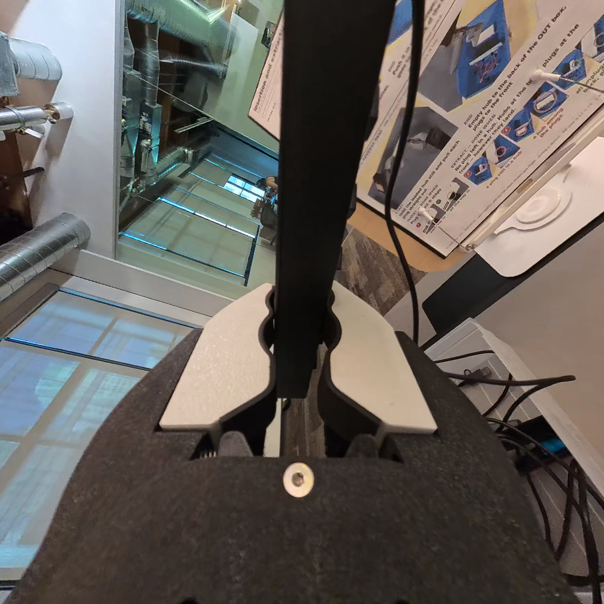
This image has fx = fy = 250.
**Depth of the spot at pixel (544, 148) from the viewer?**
12.3 inches

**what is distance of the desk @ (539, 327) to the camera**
15.3 inches

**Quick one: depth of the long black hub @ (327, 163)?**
2.7 inches

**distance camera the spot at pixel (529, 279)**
16.7 inches

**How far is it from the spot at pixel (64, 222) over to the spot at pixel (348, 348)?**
138.1 inches

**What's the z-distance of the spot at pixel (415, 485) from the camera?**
1.9 inches

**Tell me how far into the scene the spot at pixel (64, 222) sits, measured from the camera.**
99.5 inches

